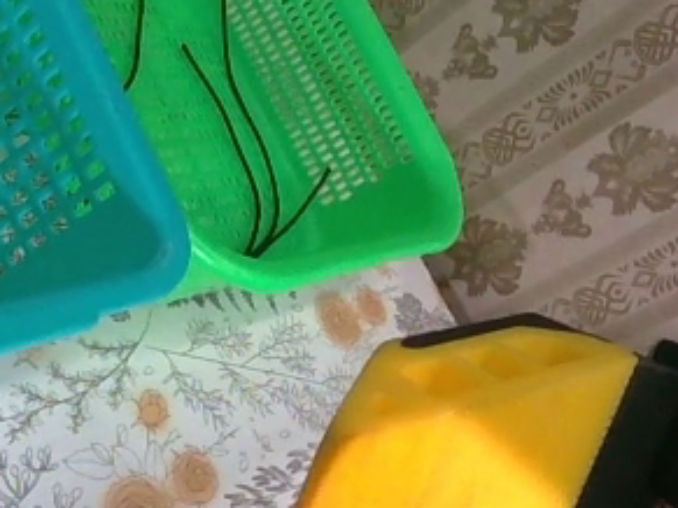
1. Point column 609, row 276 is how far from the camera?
~68.6 cm.
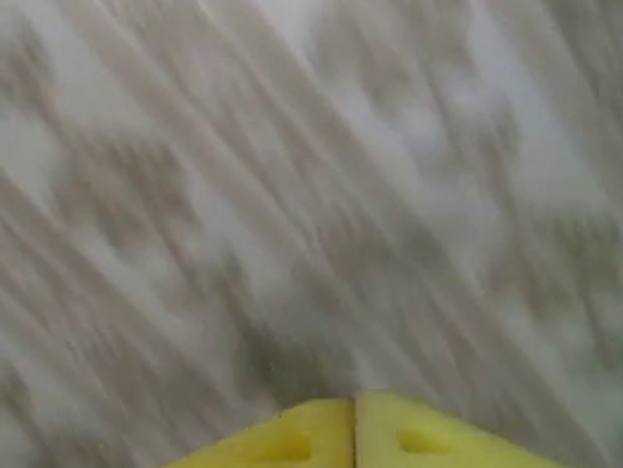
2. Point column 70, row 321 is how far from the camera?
~46.3 cm.
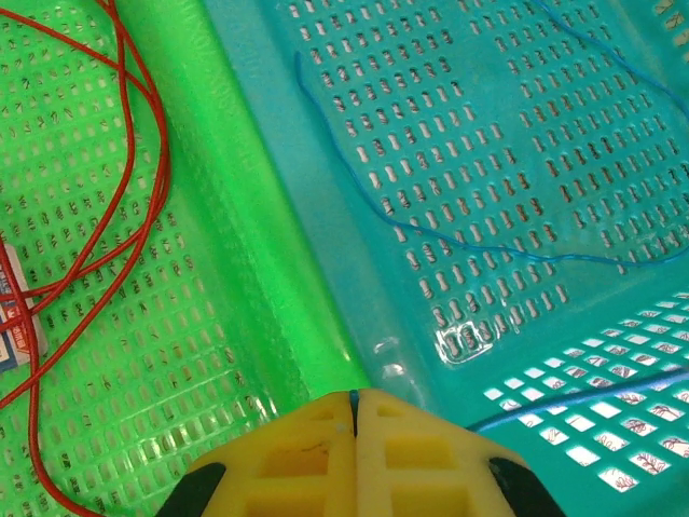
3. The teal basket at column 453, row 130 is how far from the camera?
~22.2 cm.
